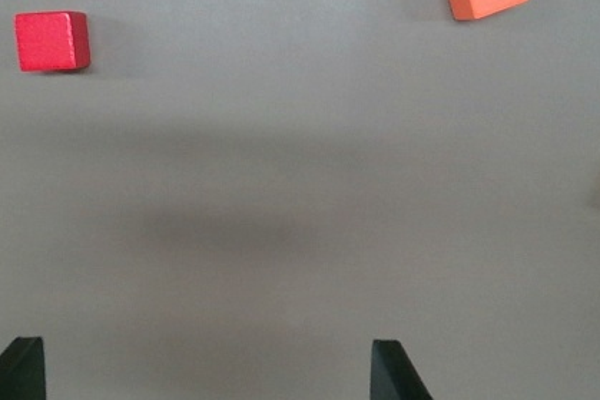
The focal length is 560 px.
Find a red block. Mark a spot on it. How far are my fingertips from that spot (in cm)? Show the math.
Where the fingertips would meet: at (210, 352), depth ≈ 16.4 cm
Red block: at (50, 36), depth ≈ 47.4 cm
Forward = object depth - fingertip depth = 47.4 - 16.4 = 31.0 cm
Right of the fingertips ≈ -15.6 cm
Down from the fingertips ≈ -15.3 cm
Distance = √(forward² + right² + down²) = √(31.0² + (-15.6)² + (-15.3)²) = 37.9 cm
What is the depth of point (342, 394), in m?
0.597
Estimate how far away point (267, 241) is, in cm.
56.2
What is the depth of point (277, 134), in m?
0.541
